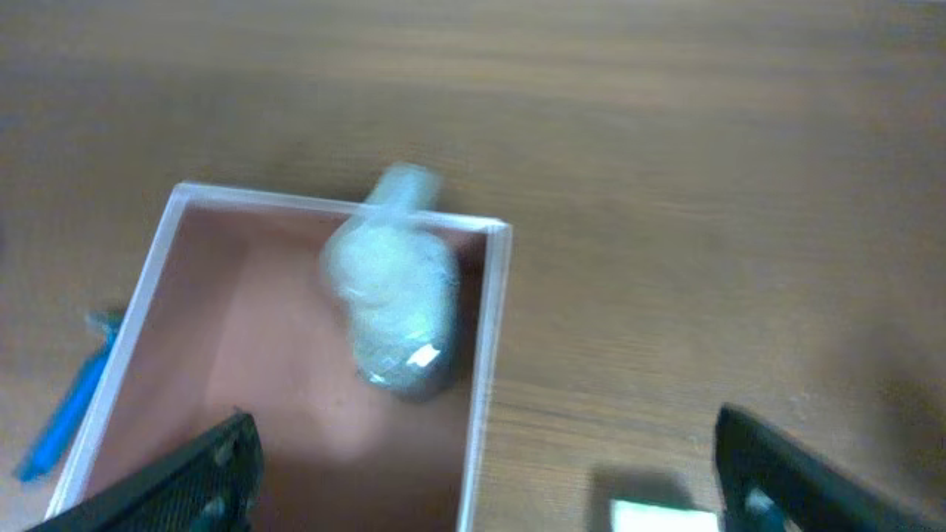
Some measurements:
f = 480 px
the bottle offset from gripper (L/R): Left by 34 millimetres
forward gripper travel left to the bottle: 112 millimetres
